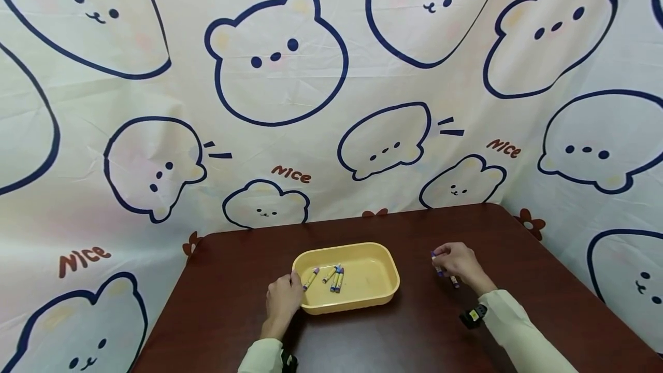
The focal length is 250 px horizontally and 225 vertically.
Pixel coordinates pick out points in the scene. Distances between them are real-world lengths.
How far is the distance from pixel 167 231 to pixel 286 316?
0.38 meters

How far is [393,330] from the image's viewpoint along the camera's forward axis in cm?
50.3

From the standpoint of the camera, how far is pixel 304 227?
821mm

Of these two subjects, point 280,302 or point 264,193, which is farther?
point 264,193

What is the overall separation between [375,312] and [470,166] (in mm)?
524

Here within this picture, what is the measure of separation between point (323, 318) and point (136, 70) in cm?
69.1

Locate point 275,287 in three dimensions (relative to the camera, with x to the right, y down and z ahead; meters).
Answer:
(-0.131, 0.235, 0.520)

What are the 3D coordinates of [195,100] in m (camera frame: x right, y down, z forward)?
(-0.312, -0.212, 0.544)

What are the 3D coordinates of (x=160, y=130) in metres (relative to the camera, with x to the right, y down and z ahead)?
(-0.407, -0.145, 0.568)

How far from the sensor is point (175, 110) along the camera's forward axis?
0.56 metres

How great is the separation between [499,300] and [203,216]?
754 millimetres

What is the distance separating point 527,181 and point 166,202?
1.02 m

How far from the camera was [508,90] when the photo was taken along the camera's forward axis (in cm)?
59.6

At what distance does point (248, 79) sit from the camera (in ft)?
1.67

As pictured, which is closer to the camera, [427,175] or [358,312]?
[358,312]

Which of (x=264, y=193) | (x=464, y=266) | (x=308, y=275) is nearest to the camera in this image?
(x=464, y=266)

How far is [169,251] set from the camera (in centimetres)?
62.1

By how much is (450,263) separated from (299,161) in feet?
1.43

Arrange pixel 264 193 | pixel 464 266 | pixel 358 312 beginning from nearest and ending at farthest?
pixel 464 266, pixel 358 312, pixel 264 193

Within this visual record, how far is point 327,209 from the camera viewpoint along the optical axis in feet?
2.60

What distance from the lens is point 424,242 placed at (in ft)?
2.39

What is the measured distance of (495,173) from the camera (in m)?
0.76

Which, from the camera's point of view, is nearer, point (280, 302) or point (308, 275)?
point (280, 302)
